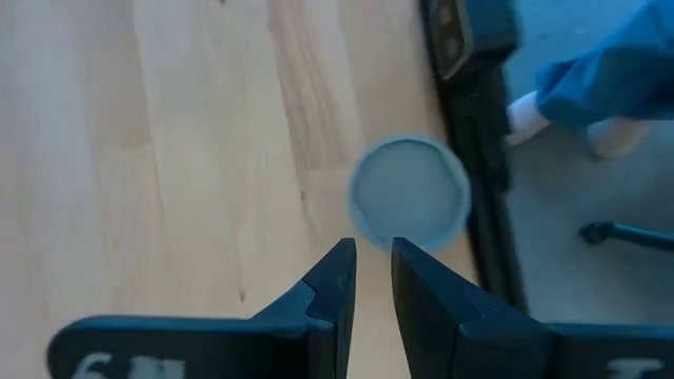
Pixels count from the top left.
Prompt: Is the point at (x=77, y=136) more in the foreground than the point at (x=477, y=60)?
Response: No.

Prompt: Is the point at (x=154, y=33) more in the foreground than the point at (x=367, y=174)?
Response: No.

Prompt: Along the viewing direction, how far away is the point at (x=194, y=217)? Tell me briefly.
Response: About 227mm.

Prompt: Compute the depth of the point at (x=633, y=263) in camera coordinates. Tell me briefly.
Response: 202mm.

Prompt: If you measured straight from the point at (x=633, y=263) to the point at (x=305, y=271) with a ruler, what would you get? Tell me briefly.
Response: ~198mm

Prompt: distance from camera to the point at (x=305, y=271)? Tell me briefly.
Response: Its depth is about 218mm.

